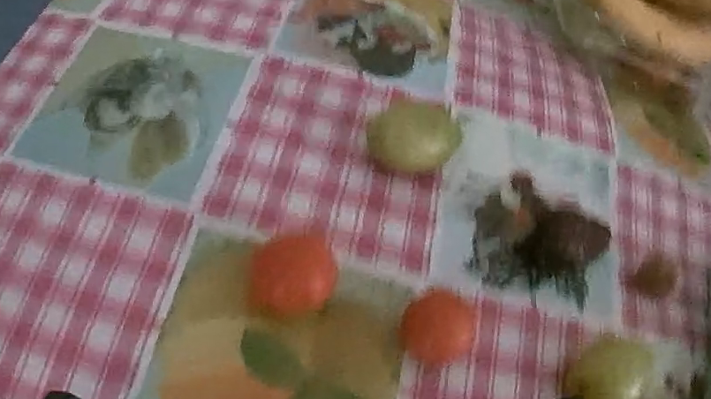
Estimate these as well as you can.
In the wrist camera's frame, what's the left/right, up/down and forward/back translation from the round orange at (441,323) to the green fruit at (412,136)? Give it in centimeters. 0.5 centimeters left, 9.2 centimeters up and 4.3 centimeters forward
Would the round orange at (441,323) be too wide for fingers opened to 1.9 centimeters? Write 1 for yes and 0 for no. 1
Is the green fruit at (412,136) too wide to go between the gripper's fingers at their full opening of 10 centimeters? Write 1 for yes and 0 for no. 0
